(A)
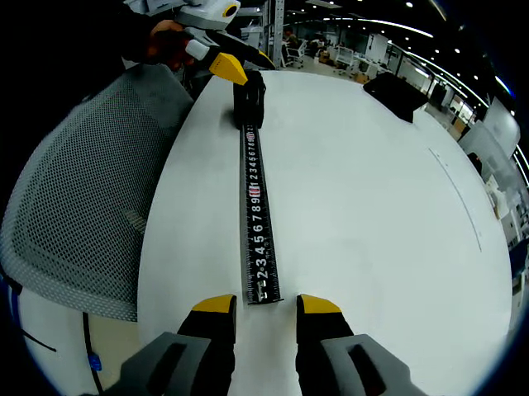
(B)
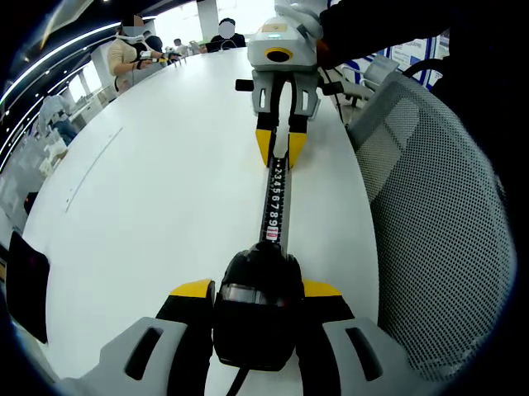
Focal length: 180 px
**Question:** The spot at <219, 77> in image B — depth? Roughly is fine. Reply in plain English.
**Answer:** Approximately 52 cm.

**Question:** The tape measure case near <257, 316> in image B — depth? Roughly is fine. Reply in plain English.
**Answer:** 7 cm or so.

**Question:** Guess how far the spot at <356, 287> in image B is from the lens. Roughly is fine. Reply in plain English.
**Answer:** Close to 14 cm.

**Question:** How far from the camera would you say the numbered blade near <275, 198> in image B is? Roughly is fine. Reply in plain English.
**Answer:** About 20 cm.

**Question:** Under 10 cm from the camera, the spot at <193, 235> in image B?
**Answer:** No

